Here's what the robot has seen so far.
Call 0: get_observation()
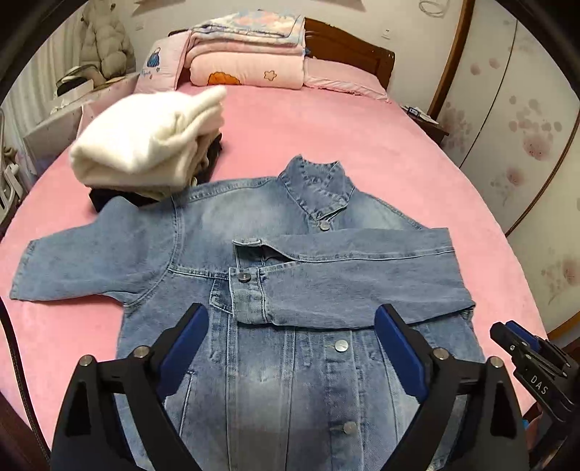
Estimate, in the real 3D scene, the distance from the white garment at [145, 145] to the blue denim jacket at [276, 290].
0.289 m
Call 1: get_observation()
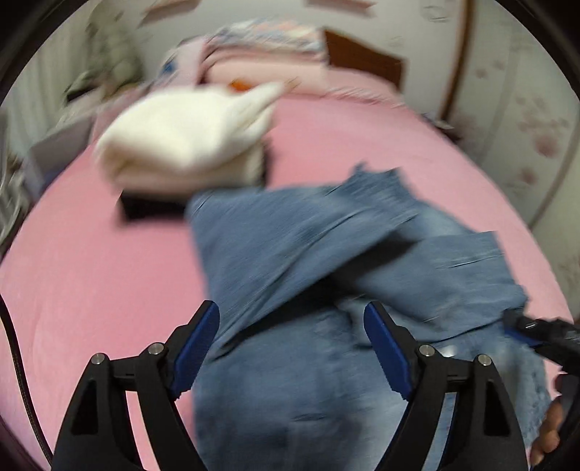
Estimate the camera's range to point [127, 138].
0.216 m
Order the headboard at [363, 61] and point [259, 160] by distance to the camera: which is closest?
Point [259, 160]
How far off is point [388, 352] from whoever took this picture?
0.078 m
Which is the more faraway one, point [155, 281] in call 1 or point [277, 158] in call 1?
Point [277, 158] in call 1
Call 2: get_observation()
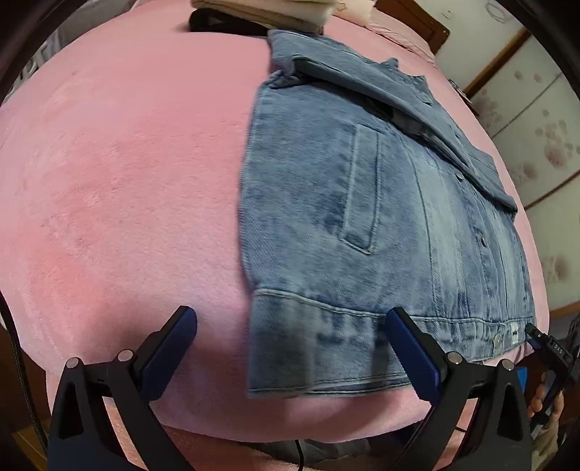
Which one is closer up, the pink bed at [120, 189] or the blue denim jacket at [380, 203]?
The pink bed
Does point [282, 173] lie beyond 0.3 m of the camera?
No
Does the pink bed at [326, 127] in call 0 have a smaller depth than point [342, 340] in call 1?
No
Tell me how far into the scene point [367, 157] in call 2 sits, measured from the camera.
0.157 m
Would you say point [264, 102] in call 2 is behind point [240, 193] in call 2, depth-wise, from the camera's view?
Yes
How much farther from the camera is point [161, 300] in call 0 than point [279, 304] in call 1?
0.047 m
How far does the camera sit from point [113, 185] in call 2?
0.100 m
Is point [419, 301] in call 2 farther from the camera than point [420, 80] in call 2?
No
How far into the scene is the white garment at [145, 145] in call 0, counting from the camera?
0.261 m
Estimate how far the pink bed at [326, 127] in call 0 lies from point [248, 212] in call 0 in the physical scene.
0.525 m
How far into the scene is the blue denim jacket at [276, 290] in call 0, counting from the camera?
0.279 m
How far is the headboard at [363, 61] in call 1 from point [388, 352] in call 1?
1.905 m
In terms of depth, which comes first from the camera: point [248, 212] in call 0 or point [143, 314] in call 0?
Point [143, 314] in call 0
